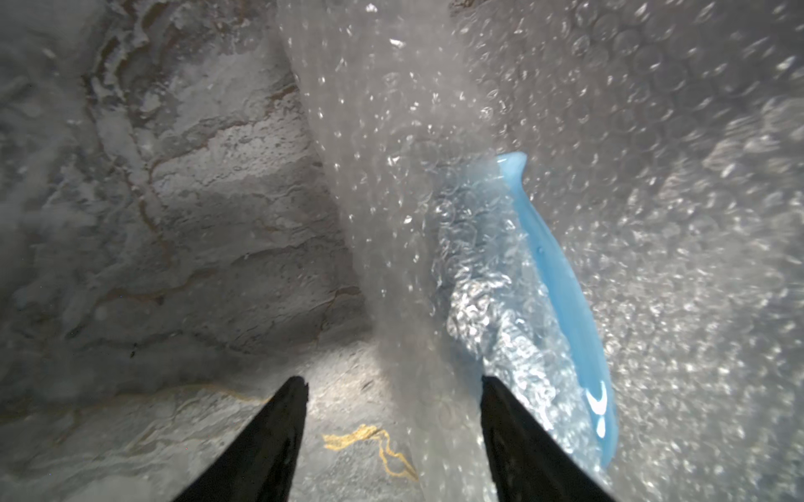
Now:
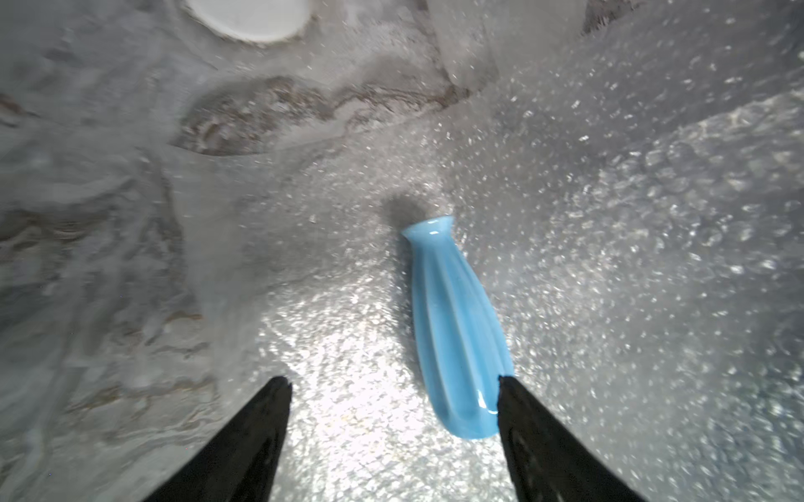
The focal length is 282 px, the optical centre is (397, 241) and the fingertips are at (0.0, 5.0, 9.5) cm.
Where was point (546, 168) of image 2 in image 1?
[637, 95]
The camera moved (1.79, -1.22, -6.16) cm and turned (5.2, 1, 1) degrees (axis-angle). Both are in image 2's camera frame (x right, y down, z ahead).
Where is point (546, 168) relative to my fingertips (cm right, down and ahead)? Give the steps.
Same point in image 1: (637, 95)
Lens distortion: small
Without the rotation = (637, 95) rotated by (-5.2, -1, -1) degrees = (617, 124)
Shift in x = 617 - 546 = 71 px
Pixels from centre = 617 - 397 = 220 px
Depth = (focal length * move right - pixels from centre * move ahead) / shift = (282 * 1.79 - 220 * (-6.16)) / 71 = (504.78 - (-1355.2)) / 71 = 1859.98 / 71 = 26.2 cm
Right of the camera ≈ 13.9 cm
Down from the camera ≈ -6.4 cm
From the fingertips = (right, down, depth) - fingertips = (13.9, -6.4, 26.2) - (0.0, 5.0, 9.5) = (13.9, -11.4, 16.7) cm
Would closing now pinch that exact spot? no
